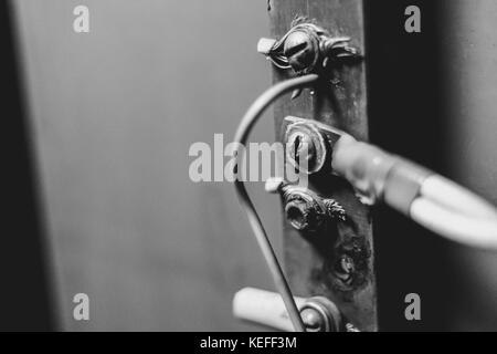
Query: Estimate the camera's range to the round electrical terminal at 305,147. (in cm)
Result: That's 25.1 cm.
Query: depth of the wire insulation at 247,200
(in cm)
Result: 24.7 cm, roughly.
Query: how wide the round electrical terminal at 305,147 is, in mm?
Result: The round electrical terminal at 305,147: about 14 mm.
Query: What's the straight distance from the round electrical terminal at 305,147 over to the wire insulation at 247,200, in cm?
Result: The distance is about 2.2 cm.
